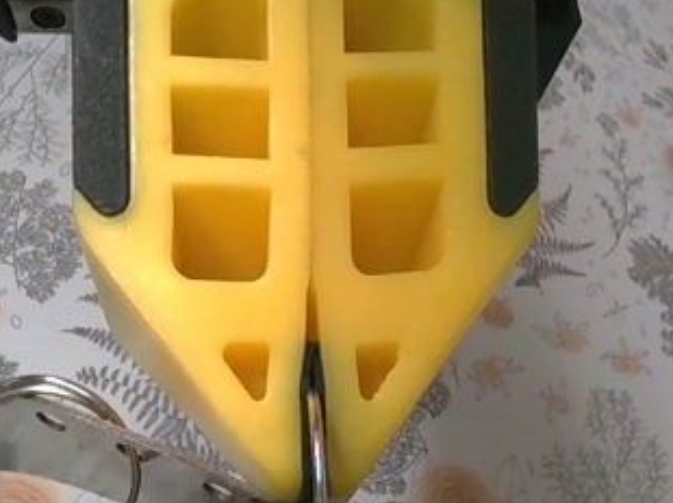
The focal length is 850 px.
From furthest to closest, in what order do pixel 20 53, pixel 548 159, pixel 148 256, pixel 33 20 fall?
pixel 548 159 > pixel 20 53 > pixel 33 20 > pixel 148 256

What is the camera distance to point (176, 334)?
8.9 centimetres

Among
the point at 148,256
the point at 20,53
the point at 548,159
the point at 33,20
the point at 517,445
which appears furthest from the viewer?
the point at 548,159

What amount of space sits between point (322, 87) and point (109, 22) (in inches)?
0.95

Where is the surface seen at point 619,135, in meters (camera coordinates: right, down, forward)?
(0.193, -0.079, 0.588)

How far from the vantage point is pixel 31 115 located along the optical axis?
437 millimetres

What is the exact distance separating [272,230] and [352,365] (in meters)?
0.017

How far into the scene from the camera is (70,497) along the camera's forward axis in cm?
33.5

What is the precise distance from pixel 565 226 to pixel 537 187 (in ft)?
1.437

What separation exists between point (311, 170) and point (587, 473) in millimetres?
372

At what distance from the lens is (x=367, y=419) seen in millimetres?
91

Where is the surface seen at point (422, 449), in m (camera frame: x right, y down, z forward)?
(0.040, 0.093, 0.400)

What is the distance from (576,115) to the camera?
1.916ft

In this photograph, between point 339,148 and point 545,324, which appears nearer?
point 339,148

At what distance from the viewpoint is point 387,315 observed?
0.302 feet

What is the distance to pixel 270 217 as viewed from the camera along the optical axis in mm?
91

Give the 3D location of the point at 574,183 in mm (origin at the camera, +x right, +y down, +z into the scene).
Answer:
(150, -43, 544)

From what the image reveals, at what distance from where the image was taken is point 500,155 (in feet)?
0.310

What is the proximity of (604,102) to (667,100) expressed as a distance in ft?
0.196

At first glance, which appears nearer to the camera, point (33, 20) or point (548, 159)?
point (33, 20)

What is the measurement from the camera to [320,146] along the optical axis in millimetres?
92

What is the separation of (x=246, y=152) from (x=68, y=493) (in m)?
0.279

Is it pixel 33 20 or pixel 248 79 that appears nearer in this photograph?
pixel 248 79
